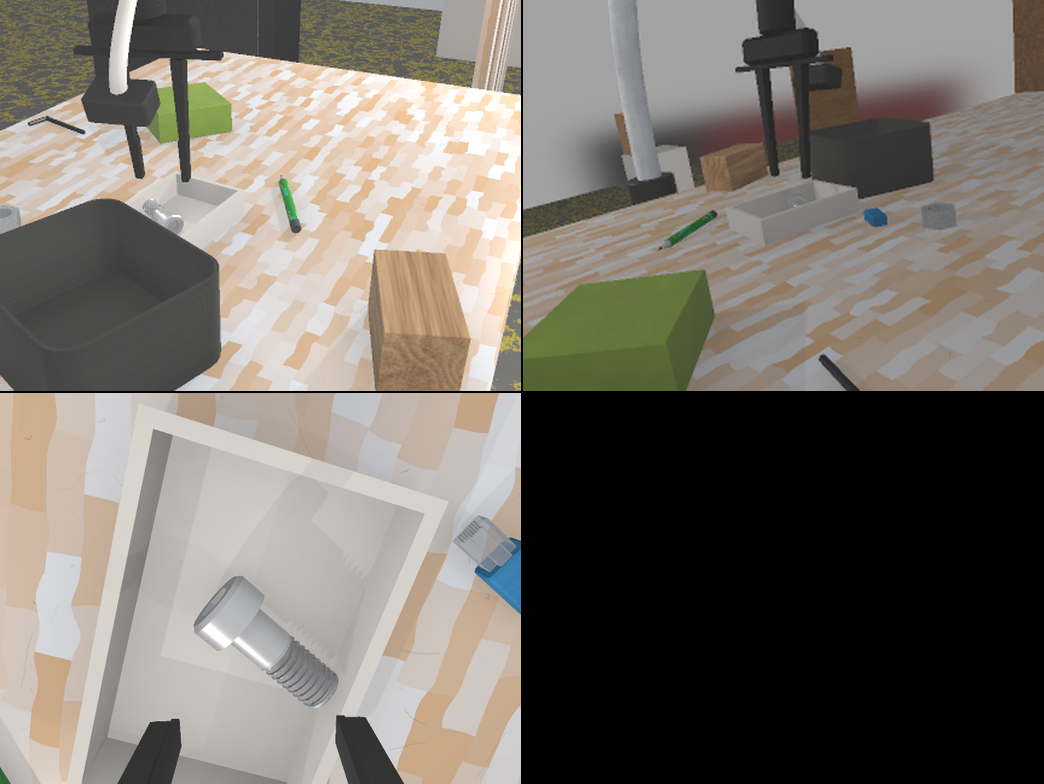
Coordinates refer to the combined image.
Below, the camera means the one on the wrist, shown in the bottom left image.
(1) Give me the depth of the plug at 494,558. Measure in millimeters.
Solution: 137 millimeters.
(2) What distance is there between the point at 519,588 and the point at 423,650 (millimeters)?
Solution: 40 millimeters.
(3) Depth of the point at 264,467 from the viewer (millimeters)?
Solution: 138 millimeters.
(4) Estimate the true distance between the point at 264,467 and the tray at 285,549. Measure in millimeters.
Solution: 29 millimeters.
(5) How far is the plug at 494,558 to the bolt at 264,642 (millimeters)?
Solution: 81 millimeters.
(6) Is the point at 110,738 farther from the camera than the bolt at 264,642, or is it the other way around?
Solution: The point at 110,738.
